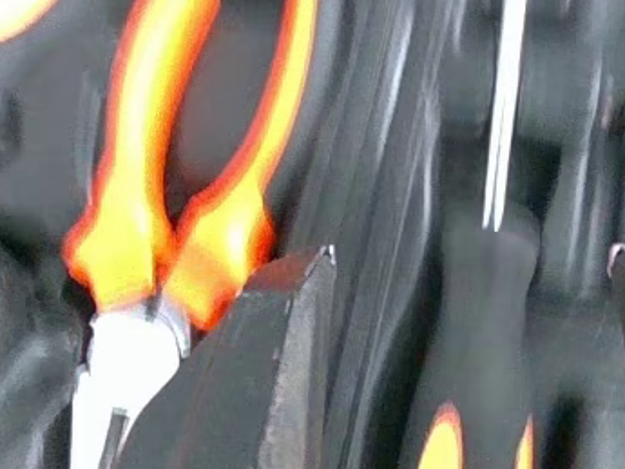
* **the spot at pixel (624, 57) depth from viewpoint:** 0.149 m
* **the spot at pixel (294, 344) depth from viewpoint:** 0.105 m
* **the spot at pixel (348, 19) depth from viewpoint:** 0.156 m
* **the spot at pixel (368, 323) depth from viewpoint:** 0.130 m
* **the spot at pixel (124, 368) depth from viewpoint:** 0.139 m
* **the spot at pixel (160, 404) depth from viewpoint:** 0.077 m
